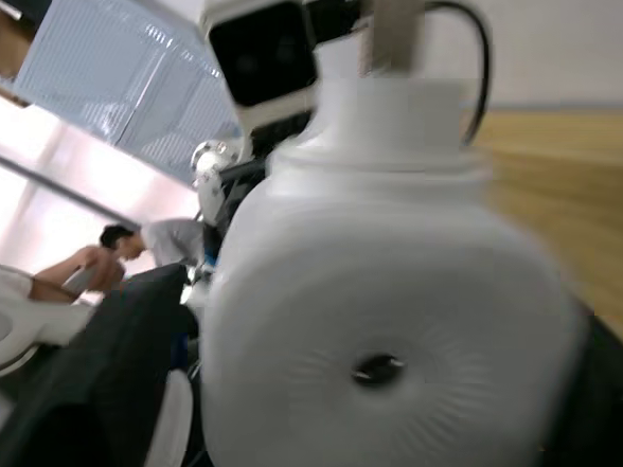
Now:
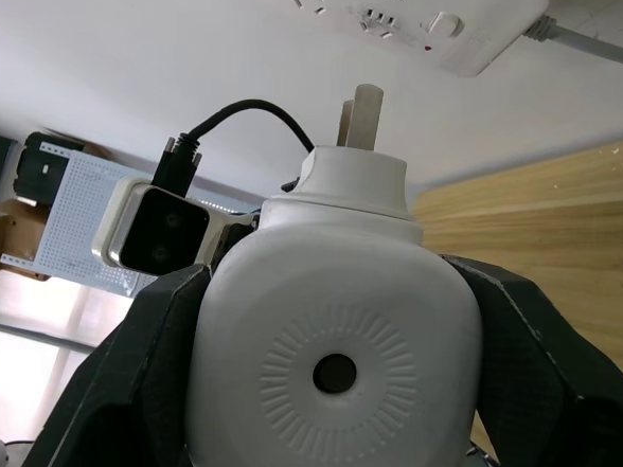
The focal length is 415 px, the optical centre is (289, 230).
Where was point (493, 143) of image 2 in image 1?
[566, 78]
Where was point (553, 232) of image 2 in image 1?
[603, 188]
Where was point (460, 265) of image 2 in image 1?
on the gripper
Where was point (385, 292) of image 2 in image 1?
moved
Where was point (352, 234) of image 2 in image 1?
moved
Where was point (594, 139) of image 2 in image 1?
out of view
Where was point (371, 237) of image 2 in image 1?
moved
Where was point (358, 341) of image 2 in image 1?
moved
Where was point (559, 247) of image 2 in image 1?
[605, 205]
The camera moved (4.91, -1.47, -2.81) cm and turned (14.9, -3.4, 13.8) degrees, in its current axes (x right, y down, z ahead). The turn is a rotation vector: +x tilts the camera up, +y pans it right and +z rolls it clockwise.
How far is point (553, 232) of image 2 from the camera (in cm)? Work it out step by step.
Same point in image 1: (603, 188)
Lens distortion: small
With the camera's turn undone = (603, 188) rotated by (-14.9, 3.4, -13.8) degrees = (631, 216)
Disparity in x = 631 − 553 = 78 px
Pixels from centre = 631 − 289 = 342 px
Depth = (focal length × move right − pixels from centre × move ahead) ÷ disparity = (415 × 4.91 − 342 × (-2.81)) ÷ 78 = (2037.65 − (-961.02)) ÷ 78 = 2998.67 ÷ 78 = 38.4 cm
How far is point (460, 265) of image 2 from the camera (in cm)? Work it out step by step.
Same point in image 1: it moves with the camera, so can't triangulate
Estimated depth ≈ 9.3 cm
